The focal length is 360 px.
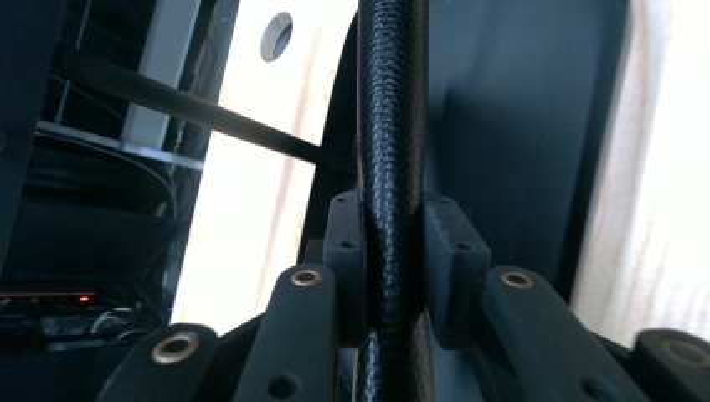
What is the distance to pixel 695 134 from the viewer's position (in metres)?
0.146

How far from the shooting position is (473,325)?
0.076 m

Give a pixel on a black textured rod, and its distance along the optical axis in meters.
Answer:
(391,126), 0.101 meters

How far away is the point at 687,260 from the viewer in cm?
14.2

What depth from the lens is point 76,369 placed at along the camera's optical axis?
1286 mm

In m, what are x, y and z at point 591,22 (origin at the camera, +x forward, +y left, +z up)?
(0.174, -0.116, 0.086)

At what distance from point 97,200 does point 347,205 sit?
1.711m

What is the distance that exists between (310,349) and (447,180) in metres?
0.173

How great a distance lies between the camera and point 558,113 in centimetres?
17.8

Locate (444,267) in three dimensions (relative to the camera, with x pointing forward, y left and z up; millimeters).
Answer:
(79, -20, -15)

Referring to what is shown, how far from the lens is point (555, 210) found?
17.3 cm

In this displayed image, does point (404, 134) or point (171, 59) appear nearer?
point (404, 134)

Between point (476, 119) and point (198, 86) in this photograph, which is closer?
point (476, 119)

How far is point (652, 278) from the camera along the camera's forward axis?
0.484 ft

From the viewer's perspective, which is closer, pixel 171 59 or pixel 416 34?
pixel 416 34

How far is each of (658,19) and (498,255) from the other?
5.01 inches

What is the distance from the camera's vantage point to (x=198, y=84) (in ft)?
4.969

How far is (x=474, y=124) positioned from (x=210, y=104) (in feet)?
0.464
